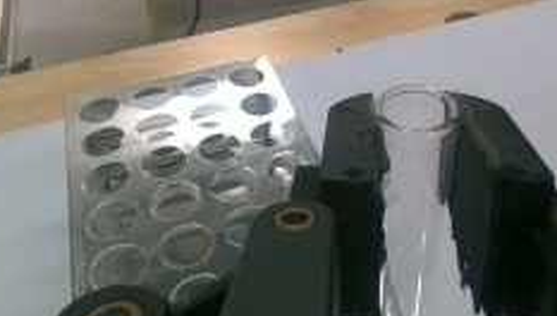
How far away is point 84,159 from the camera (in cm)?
23.6

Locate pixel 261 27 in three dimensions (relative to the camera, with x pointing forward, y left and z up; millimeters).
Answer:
(482, 14, 121)

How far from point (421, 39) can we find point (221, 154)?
0.256m

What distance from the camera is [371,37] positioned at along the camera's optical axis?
46.2cm

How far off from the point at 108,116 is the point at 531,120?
269 millimetres

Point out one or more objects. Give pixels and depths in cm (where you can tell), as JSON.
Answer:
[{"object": "metal rack", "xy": [163, 187], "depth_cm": 22.0}, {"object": "clear glass test tube", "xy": [414, 192]}]

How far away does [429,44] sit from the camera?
41.5cm

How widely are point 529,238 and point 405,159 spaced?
2.6cm

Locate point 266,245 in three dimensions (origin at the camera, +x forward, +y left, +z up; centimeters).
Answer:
(6.9, 0.1, -1.1)

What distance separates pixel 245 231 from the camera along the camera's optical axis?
0.200 metres

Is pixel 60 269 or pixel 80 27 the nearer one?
pixel 60 269

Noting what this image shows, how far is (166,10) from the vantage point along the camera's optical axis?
5.800ft

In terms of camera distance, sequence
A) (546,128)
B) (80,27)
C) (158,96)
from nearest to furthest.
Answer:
(158,96) < (546,128) < (80,27)

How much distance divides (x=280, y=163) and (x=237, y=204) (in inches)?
1.07

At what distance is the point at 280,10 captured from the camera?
1800 mm

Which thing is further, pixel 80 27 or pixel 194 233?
pixel 80 27

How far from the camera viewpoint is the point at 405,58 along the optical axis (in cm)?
40.2

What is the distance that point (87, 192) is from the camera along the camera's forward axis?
0.732 ft
